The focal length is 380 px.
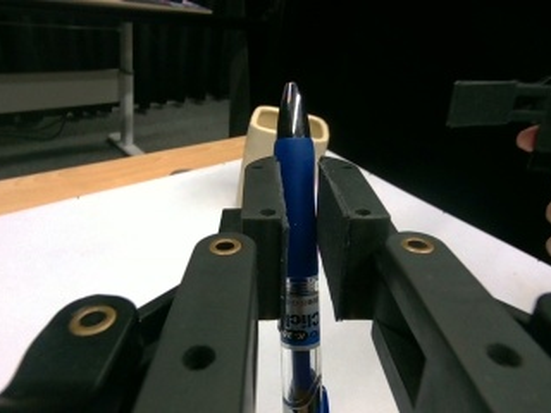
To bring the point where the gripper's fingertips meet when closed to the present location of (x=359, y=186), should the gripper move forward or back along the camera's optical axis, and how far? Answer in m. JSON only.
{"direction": "back", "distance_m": 0.029}

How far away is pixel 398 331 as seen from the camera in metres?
0.06

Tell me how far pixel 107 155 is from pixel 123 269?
5.481 ft

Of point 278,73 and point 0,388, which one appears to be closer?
point 0,388

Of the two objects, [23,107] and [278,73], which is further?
[23,107]

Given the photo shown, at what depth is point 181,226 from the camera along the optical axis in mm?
386

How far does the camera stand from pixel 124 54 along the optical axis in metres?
1.59

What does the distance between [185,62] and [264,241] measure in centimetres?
248.3

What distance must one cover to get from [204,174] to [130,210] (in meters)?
0.12

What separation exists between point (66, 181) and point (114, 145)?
1.57 metres

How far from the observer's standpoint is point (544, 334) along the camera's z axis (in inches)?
1.83

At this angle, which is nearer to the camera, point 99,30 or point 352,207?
point 352,207

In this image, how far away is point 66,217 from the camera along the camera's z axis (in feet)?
1.19

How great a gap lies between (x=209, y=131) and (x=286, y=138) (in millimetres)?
2199

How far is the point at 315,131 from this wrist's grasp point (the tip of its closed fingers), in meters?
0.31

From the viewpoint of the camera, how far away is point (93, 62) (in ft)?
6.38

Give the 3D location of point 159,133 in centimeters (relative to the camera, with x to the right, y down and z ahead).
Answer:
(-65.0, -41.0, 208.2)

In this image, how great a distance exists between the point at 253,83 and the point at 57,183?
1.14 meters

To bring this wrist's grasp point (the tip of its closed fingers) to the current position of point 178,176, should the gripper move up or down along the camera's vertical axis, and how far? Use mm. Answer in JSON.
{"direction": "up", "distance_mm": 33}

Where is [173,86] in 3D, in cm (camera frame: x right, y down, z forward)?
(-64.4, -75.3, 234.1)

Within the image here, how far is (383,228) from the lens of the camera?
6.7cm

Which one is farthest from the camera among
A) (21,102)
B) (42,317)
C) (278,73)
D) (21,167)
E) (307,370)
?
(21,167)

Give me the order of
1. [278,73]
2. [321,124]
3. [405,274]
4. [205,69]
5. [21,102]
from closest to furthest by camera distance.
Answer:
1. [405,274]
2. [321,124]
3. [278,73]
4. [21,102]
5. [205,69]

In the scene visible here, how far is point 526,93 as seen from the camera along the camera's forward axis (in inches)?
8.02

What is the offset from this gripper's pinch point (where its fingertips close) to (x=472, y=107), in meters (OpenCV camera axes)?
(0.103, -0.049, 0.095)

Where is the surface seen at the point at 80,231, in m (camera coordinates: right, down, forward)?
(-0.184, 0.023, 0.349)

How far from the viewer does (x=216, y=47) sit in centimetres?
240.6
